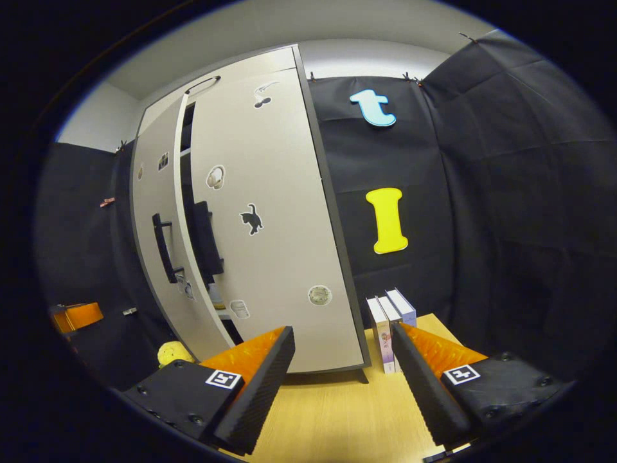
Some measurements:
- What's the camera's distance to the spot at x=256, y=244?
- 34.9 centimeters
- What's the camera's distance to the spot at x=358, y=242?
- 77.3 centimeters
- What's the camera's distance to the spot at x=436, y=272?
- 78.1 centimeters
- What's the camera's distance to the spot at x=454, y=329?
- 75.9 centimeters
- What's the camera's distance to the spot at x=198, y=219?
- 31.3 centimeters
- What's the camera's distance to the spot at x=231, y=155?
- 33.8 centimeters
